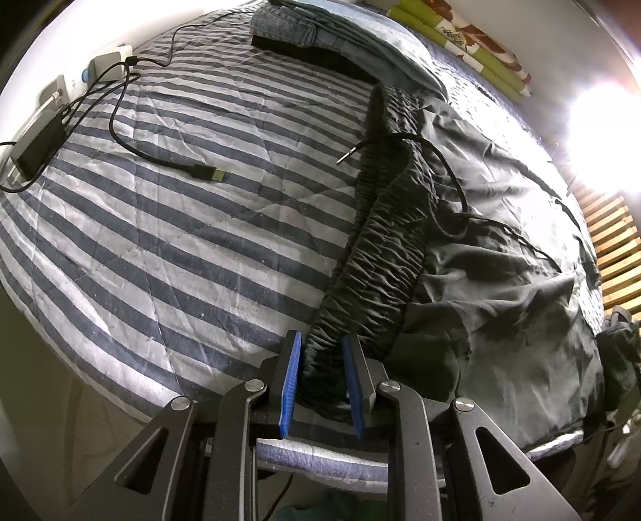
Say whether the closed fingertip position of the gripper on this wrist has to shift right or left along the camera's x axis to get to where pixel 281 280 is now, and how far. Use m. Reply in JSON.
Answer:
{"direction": "left", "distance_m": 0.024}

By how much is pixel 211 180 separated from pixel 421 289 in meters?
0.163

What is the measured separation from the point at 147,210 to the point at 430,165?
24.2 cm

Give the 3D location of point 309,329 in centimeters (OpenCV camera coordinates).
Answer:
(-0.7, 3.3, 14.1)

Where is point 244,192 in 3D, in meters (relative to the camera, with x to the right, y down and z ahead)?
(-0.052, -0.054, 0.157)

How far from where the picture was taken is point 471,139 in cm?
25.5

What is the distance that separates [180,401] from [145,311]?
7.6cm

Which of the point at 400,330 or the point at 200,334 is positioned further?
the point at 400,330

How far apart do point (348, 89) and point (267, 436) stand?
0.329 meters

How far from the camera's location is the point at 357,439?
124mm

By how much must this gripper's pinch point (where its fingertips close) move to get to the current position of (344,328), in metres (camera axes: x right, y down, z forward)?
(0.013, -0.004, 0.004)

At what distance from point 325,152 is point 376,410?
7.38 inches

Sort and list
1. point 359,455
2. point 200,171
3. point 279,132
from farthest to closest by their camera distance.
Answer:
1. point 279,132
2. point 200,171
3. point 359,455

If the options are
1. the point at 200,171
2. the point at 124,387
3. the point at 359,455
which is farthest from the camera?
the point at 200,171

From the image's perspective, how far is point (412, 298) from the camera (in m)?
0.155

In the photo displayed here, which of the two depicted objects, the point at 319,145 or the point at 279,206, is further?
the point at 319,145

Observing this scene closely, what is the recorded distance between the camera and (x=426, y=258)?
0.170 metres

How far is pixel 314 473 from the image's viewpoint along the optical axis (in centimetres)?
10.1

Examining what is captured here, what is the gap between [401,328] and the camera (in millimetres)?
144

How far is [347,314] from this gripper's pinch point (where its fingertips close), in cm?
2.0

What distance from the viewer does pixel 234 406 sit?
0.066 m

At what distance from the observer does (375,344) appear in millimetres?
136

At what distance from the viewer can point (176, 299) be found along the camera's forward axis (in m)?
0.123

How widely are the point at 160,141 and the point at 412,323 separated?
235 millimetres

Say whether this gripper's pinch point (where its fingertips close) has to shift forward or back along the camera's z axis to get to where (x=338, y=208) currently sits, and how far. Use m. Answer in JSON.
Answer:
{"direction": "forward", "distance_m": 0.043}

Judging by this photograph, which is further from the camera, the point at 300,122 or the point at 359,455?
the point at 300,122

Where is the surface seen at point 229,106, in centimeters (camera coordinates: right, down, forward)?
(-8.6, -15.5, 18.0)
